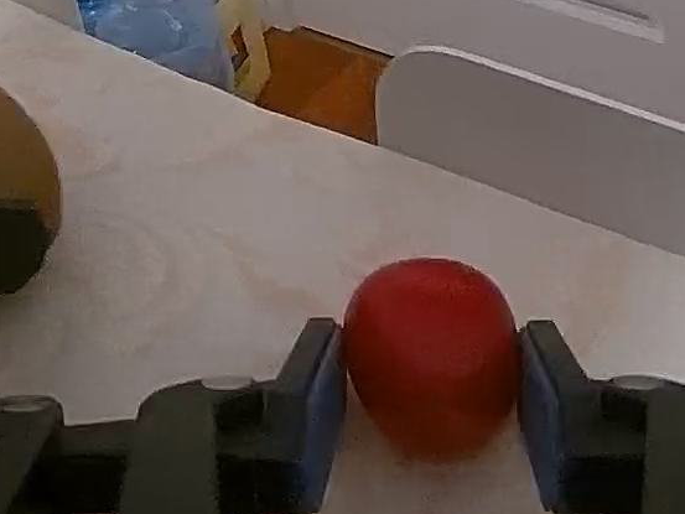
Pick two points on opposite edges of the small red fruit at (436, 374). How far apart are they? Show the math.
True span ≈ 3.2 cm
Edge pixels: (408, 259), (458, 460)
Apparent span = √((458 - 408)² + (460 - 259)²) = 207 px
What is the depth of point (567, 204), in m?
0.183
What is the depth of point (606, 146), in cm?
17.0
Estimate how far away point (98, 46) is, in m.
0.237
